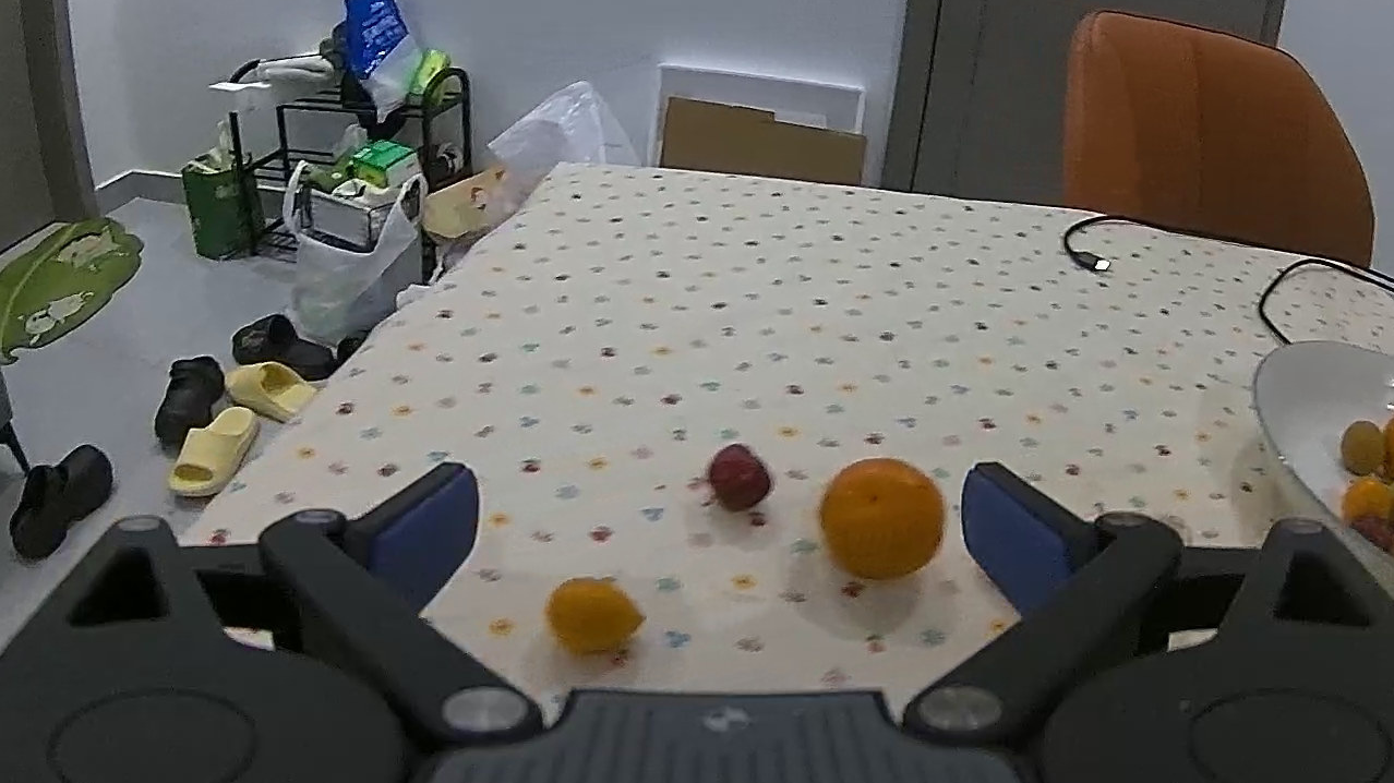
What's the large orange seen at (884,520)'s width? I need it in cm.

Maybe 4.2 cm.

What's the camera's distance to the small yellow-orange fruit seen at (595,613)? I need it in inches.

Somewhere near 8.7 in.

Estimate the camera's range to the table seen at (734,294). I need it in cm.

That's 44.3 cm.

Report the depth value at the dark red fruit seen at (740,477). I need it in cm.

28.4 cm, roughly.

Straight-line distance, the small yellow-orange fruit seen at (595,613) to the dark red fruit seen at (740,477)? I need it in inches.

Best guess: 3.2 in.

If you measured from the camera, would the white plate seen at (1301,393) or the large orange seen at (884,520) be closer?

The large orange is nearer the lens.

